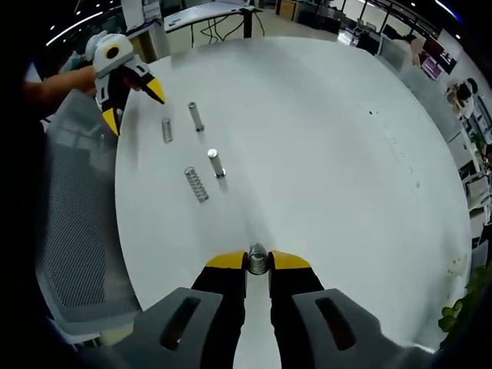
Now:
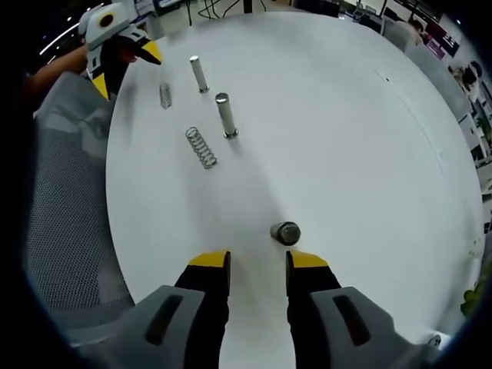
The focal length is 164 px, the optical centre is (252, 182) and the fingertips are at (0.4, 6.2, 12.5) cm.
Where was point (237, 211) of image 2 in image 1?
[222, 235]
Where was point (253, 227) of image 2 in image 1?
[235, 248]
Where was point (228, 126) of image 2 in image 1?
[218, 170]
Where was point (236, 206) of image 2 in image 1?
[222, 231]
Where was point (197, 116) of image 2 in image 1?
[194, 154]
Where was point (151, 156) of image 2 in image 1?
[155, 185]
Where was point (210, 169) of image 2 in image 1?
[203, 202]
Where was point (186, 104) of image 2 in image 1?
[185, 141]
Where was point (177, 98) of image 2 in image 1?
[177, 134]
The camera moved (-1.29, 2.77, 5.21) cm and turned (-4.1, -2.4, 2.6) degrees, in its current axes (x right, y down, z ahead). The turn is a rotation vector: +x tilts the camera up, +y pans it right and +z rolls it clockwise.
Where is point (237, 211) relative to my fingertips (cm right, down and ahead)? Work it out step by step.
In image 1: (222, 235)
Lens distortion: too large to triangulate
Depth by eye: about 15.0 cm
Right of the camera: about -1.4 cm
Down from the camera: about 2.8 cm
From the fingertips = (right, down, depth) - fingertips = (-1.4, 2.8, 15.0) - (0.4, 6.2, 12.5) = (-1.8, -3.4, 2.5) cm
Is that point where the fingertips would close? no
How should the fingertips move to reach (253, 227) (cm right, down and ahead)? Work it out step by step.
In image 1: (235, 248)
Lens distortion: too large to triangulate
Depth by eye: about 14.6 cm
Right of the camera: about 0.1 cm
Down from the camera: about 4.2 cm
From the fingertips = (right, down, depth) - fingertips = (0.1, 4.2, 14.6) - (0.4, 6.2, 12.5) = (-0.3, -2.0, 2.1) cm
Is that point where the fingertips would close? no
